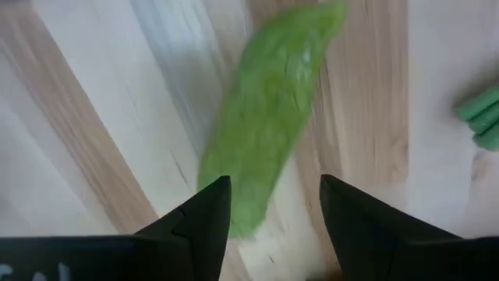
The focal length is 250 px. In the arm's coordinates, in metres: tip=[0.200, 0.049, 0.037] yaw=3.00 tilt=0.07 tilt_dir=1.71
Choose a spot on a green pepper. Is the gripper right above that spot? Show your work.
Green pepper: pixel (265, 109)
Spot straight below the gripper: (268, 146)
Gap right in the image: about -0.001 m
Gap up in the image: about 0.022 m
Image right, in the arm's axes = (cos(yaw), sin(yaw)) = (cos(3.00), sin(3.00)) = (-0.990, 0.141)
Image up, in the arm's axes = (-sin(yaw), cos(yaw)) = (-0.141, -0.990)
Move = gap right * image right + gap up * image up = -0.001 * (-0.990, 0.141) + 0.022 * (-0.141, -0.990) = (-0.002, -0.022) m
New position = tip + move = (0.200, 0.049) + (-0.002, -0.022) = (0.198, 0.027) m
Length of the move = sqrt((-0.002)^2 + (-0.022)^2) = 0.022 m
Lined up (within 0.02 m)? 0.022 >= 0.02, so no
